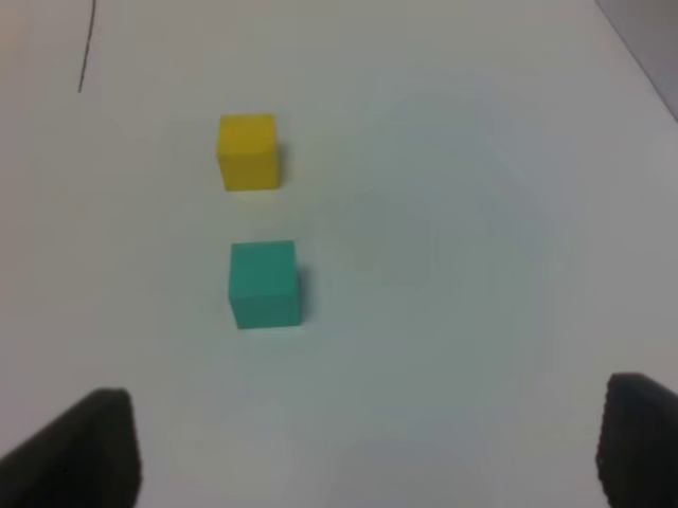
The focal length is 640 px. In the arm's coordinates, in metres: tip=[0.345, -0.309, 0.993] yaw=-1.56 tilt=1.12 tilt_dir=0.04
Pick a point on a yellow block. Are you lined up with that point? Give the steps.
Yellow block: at (249, 152)
Where the gripper would land, going straight down: below the image
Error right in the image ~ -0.068 m
Error up in the image ~ 0.293 m
Image right, in the arm's axes = (cos(yaw), sin(yaw)) = (cos(-1.56), sin(-1.56)) = (0.011, -1.000)
Image up, in the arm's axes = (-sin(yaw), cos(yaw)) = (1.000, 0.011)
Move = error right * image right + error up * image up = -0.068 * (0.011, -1.000) + 0.293 * (1.000, 0.011) = (0.292, 0.071) m
Goal = tip + move = (0.345, -0.309) + (0.292, 0.071) = (0.637, -0.238) m
Distance to move = sqrt(0.292**2 + 0.071**2) = 0.301 m
Lined up (within 0.02 m)? 0.301 >= 0.02, so no
